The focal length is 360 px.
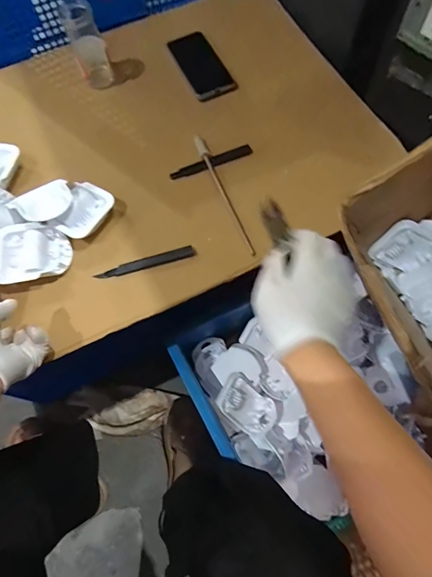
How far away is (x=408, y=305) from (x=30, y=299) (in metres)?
0.584

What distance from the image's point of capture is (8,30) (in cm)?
78.5

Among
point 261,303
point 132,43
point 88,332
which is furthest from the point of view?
point 132,43

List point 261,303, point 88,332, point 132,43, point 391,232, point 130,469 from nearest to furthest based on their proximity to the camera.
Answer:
point 261,303, point 88,332, point 391,232, point 132,43, point 130,469

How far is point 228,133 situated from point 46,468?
601 mm

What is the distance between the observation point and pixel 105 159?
2.229 ft

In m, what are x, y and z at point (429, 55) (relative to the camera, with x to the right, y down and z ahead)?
(0.276, -0.300, 0.468)

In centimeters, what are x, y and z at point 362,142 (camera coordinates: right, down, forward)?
(24.1, -24.0, 59.6)

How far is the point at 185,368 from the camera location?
2.100 ft

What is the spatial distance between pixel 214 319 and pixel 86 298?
0.259m

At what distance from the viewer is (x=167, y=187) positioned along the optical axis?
58.4 centimetres

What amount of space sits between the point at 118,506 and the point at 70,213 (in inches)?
23.64

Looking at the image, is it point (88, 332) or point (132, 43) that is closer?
point (88, 332)

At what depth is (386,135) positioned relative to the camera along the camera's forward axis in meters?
0.585

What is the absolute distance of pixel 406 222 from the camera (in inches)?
22.29

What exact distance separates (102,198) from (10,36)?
0.546m

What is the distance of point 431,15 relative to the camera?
0.439 metres

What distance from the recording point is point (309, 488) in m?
0.671

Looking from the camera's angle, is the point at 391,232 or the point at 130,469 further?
the point at 130,469

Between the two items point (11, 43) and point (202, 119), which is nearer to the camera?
point (202, 119)

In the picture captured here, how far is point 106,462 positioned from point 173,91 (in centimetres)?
75.5

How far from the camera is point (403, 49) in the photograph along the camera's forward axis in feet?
1.671

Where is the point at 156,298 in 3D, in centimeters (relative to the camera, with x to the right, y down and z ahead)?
(-8.3, 1.4, 50.6)
